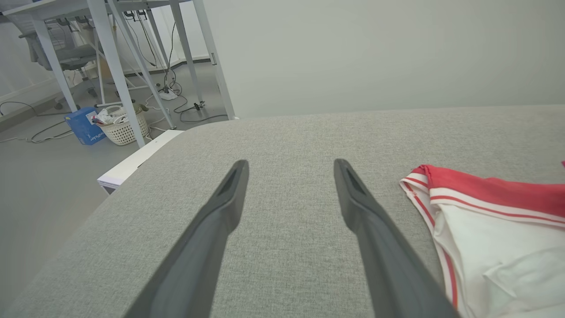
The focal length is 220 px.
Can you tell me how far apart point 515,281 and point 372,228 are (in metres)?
0.149

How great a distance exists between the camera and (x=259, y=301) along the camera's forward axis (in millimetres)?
174

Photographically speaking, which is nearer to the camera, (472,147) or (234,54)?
(472,147)

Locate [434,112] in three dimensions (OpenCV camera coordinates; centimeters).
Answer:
(27.2, -7.0, 38.4)

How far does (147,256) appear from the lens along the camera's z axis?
21.9 cm

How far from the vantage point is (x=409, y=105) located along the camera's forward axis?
0.616 metres

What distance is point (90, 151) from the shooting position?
1.328 m

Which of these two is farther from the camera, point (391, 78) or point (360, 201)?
point (391, 78)

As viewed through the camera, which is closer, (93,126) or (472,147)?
(472,147)

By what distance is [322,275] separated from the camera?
0.180 m

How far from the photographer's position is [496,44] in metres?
0.487

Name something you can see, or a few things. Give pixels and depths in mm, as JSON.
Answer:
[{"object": "basket", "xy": [123, 128], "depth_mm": 1232}, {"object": "garment", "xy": [499, 221], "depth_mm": 175}]

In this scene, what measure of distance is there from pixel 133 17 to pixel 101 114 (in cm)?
115.4

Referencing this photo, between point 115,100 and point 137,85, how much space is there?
0.343 m

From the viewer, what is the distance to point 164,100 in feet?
6.077

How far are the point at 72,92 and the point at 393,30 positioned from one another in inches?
111.24

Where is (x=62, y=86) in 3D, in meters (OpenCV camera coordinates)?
(-1.394, -0.409, 1.288)

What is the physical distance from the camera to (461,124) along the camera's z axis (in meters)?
0.329
